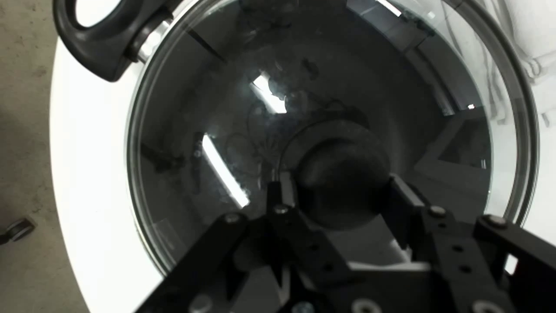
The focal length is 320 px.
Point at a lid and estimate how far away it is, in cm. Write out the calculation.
Location: (234, 108)
Opposite edges: (128, 138), (535, 122)
Size in pixels = √((535 − 128)² + (138 − 122)²) = 407 px
Real size ≈ 24.8 cm
Depth = focal length × real size ÷ size in pixels = 320 × 24.8 ÷ 407 = 19.5 cm
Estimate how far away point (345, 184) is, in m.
0.15
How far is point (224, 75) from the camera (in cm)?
19.7
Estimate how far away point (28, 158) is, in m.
1.03
